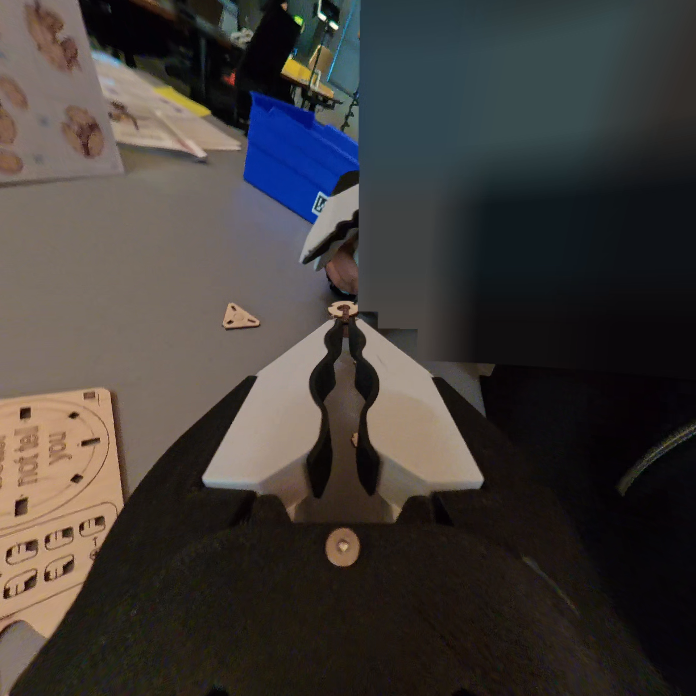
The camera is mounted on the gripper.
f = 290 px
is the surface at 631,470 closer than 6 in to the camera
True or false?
False
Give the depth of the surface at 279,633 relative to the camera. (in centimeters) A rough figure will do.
4 cm
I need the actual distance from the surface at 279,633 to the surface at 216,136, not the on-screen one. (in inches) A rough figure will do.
26 in
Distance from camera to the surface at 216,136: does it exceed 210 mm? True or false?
True
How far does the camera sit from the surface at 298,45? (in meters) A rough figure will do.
4.17 m
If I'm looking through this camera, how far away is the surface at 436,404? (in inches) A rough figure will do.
3 in
